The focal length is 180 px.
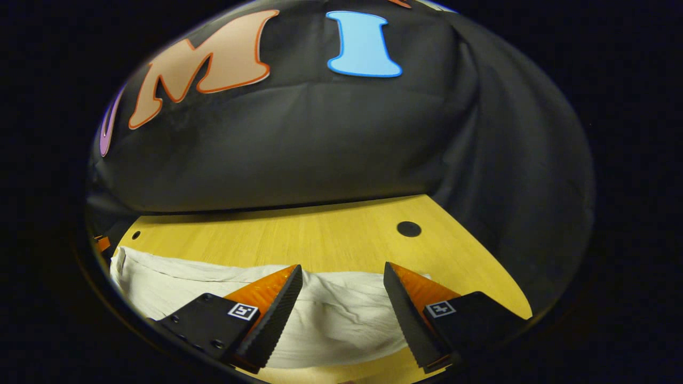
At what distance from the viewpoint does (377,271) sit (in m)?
0.241

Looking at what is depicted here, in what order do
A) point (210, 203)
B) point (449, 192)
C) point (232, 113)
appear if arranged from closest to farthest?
point (232, 113), point (210, 203), point (449, 192)

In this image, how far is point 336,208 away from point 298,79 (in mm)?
322

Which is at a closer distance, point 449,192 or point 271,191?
point 271,191

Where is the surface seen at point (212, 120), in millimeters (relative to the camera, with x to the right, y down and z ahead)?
(-231, -153, 208)

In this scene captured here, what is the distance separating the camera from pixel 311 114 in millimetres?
266

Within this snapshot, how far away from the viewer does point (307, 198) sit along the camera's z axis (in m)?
0.360

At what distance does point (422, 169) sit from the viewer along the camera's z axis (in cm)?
39.9

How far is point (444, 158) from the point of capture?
41.0 cm

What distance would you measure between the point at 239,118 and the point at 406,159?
0.361 meters

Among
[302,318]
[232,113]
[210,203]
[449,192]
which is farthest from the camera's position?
[449,192]

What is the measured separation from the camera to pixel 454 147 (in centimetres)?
40.1

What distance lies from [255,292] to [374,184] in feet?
1.117

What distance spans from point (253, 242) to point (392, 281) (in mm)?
276

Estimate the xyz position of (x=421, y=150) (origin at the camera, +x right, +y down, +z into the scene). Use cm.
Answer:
(19.0, -12.6, 36.7)

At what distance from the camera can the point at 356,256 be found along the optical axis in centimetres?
27.0

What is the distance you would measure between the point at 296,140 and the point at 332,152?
0.072 meters

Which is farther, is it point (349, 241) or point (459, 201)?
point (459, 201)

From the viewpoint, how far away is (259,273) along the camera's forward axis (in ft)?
0.729

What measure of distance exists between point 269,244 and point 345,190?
0.669ft

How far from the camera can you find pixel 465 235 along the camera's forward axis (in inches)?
11.57

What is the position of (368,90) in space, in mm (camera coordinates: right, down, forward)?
(51, -229, 267)

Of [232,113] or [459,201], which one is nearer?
[232,113]
